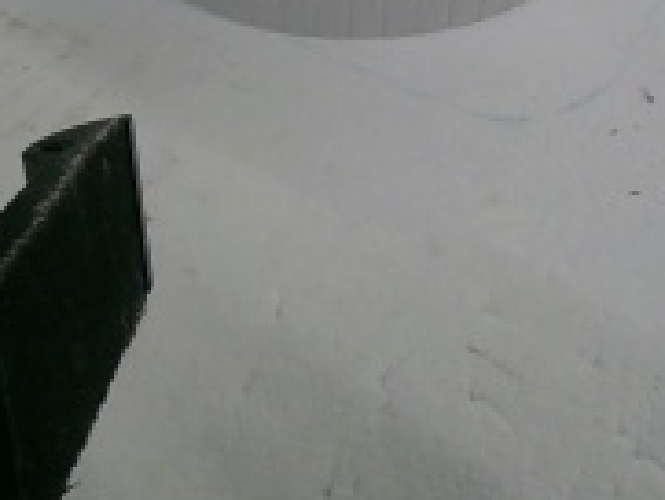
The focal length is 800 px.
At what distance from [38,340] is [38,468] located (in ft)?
0.042

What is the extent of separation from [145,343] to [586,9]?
0.163 m

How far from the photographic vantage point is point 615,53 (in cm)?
22.4

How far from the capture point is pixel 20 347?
7.9 centimetres

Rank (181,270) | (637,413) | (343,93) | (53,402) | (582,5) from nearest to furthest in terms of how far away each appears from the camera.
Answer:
(53,402) → (637,413) → (181,270) → (343,93) → (582,5)

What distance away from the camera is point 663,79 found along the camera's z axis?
217mm

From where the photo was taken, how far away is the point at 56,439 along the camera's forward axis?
0.282ft

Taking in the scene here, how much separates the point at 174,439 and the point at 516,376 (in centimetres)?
7.0

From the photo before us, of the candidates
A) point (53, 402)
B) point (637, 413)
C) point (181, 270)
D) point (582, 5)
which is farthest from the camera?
point (582, 5)

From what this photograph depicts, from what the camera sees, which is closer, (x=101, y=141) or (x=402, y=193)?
(x=101, y=141)

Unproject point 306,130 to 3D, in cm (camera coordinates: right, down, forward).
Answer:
(-0.7, -3.2, 21.0)

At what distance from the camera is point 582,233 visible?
186mm

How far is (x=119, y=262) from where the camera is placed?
10.5 centimetres

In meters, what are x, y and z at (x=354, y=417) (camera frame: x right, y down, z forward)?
(0.004, 0.033, 0.161)

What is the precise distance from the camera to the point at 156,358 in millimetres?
171

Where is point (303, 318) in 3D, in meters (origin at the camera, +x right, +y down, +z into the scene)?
(-0.006, 0.015, 0.175)

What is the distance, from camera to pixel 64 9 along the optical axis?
0.807 ft

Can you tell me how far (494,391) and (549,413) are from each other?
0.012 meters

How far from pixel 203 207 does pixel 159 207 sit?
11 millimetres

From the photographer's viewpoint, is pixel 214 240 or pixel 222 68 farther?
pixel 222 68

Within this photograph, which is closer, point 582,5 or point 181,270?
point 181,270

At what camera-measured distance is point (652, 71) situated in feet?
0.719
